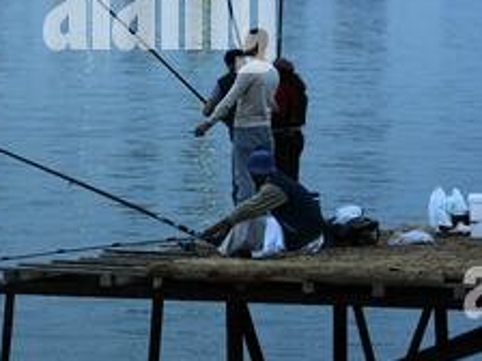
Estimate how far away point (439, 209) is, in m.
19.000
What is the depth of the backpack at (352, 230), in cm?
1821.9
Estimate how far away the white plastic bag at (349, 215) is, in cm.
1840.6
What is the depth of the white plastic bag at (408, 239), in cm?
1835.9
